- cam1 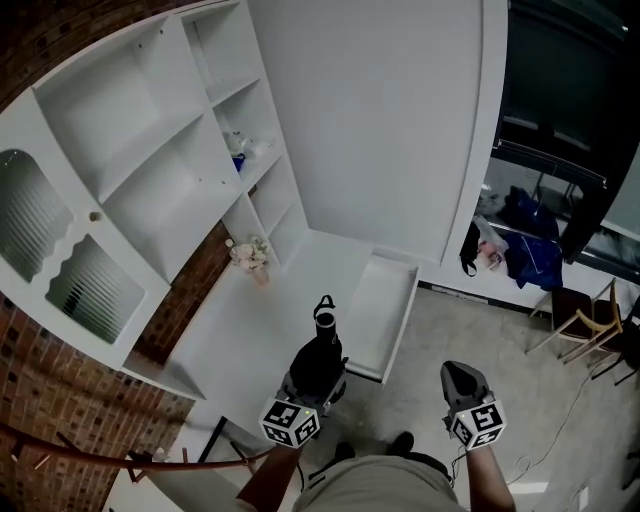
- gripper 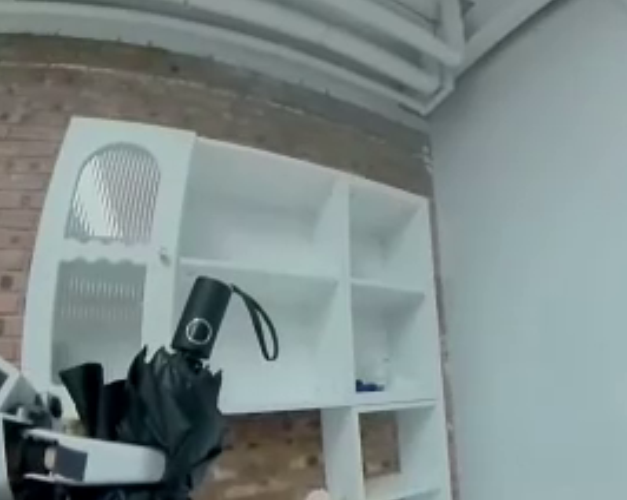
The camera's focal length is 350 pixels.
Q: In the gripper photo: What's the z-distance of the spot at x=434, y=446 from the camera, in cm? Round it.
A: From the look of it, the spot at x=434, y=446 is 87 cm from the camera.
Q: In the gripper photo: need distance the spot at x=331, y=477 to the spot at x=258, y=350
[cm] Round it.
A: distance from the spot at x=331, y=477 to the spot at x=258, y=350 is roughly 42 cm
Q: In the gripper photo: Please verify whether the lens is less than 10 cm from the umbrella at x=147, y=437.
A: no
